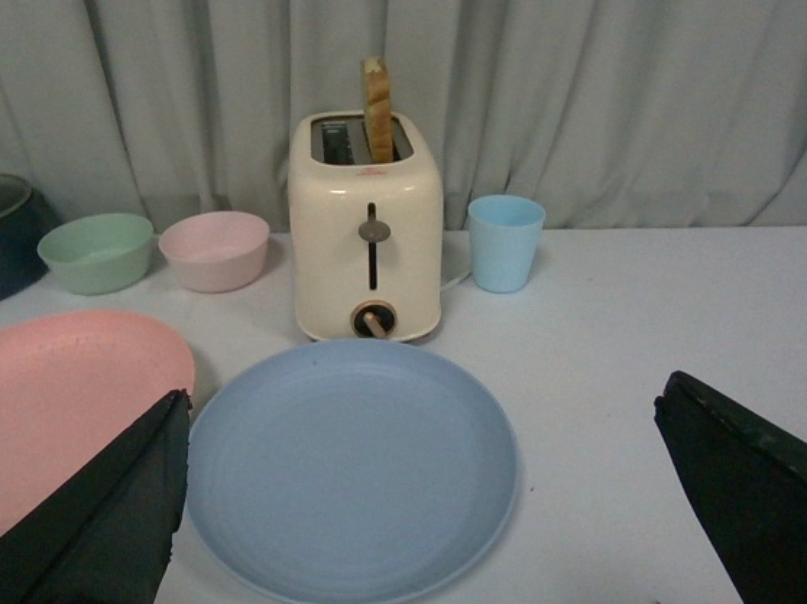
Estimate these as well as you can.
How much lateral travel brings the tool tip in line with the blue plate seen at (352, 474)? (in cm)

left 1.1 centimeters

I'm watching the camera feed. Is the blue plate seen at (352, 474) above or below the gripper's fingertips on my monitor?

below

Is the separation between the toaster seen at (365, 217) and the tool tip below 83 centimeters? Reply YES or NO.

YES

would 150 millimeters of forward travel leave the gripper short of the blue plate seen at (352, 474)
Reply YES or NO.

YES

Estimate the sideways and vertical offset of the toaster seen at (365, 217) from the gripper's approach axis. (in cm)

left 0.1 centimeters / down 12.5 centimeters

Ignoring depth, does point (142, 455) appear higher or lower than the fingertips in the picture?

lower

